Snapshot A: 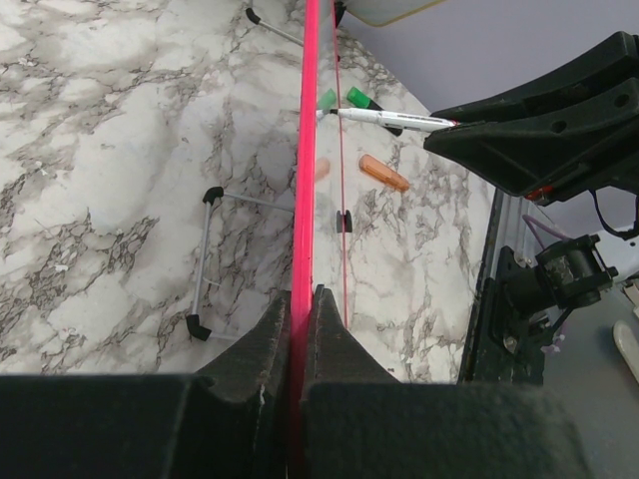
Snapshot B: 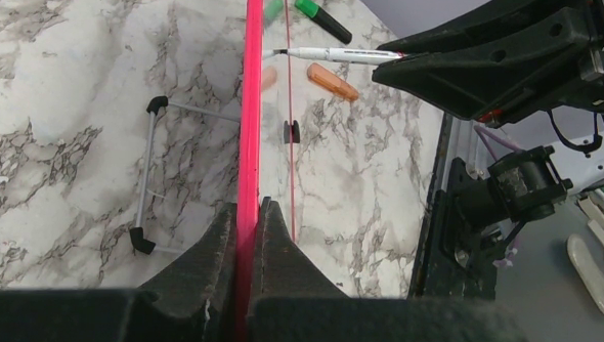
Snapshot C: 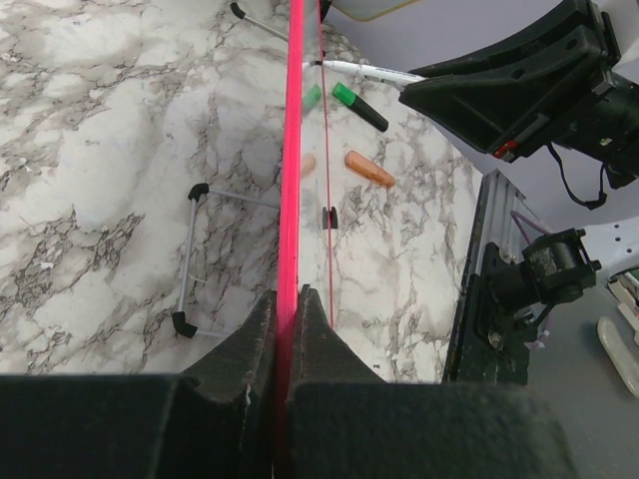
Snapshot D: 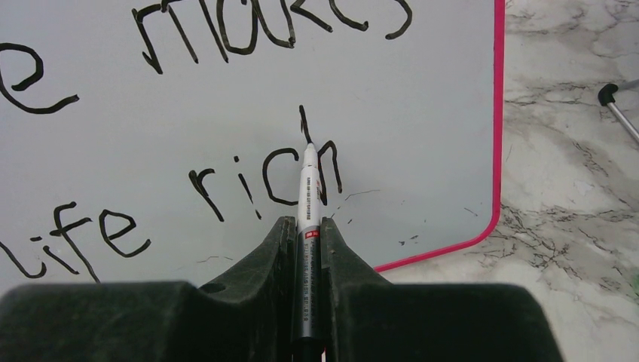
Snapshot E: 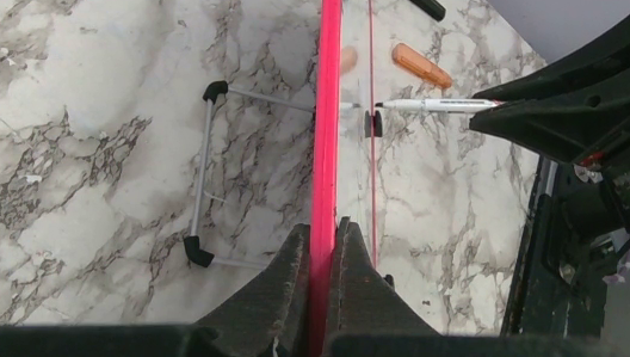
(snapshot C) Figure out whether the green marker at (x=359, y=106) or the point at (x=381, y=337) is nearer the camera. point at (x=381, y=337)
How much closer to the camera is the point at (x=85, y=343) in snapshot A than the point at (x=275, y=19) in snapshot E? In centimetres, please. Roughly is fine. 19
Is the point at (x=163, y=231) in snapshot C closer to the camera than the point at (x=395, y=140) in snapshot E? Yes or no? Yes
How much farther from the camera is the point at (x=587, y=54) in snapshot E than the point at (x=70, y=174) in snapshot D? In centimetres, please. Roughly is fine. 13
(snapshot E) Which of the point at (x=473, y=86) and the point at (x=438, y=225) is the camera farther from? point at (x=473, y=86)
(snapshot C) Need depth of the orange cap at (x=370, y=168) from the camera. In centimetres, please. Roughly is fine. 61
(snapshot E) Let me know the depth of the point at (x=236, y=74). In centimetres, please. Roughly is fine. 45
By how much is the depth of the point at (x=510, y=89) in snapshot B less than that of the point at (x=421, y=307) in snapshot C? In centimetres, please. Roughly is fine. 26
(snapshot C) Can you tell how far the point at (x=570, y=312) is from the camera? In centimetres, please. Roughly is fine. 79
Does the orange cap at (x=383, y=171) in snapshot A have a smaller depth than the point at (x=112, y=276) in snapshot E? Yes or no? No
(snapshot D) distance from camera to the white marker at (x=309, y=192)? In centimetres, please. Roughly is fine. 15
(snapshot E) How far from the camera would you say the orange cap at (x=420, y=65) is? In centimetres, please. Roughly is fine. 59
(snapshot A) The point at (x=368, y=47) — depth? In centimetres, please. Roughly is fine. 80
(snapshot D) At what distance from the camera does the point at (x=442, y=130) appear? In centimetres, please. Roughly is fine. 20
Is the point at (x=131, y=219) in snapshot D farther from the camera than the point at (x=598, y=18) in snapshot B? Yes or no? No
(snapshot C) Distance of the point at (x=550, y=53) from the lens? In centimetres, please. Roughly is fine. 28
